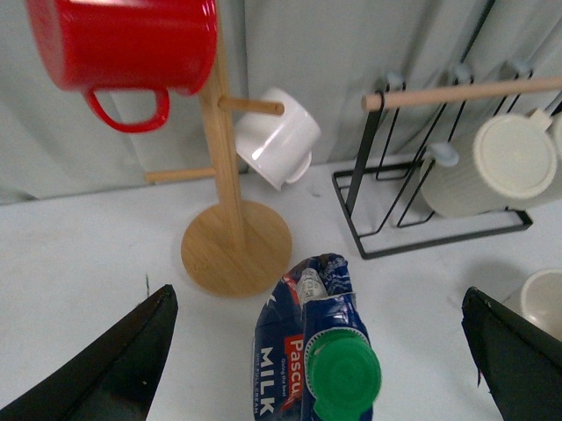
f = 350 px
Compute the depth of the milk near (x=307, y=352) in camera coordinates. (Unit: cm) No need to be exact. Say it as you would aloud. Fifteen centimetres
